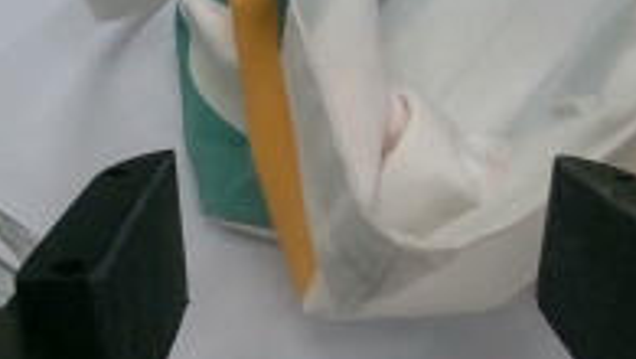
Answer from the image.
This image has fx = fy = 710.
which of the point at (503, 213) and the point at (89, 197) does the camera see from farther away the point at (503, 213)
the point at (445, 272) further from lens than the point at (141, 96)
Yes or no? no
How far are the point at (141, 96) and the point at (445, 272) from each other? around 6.8 inches
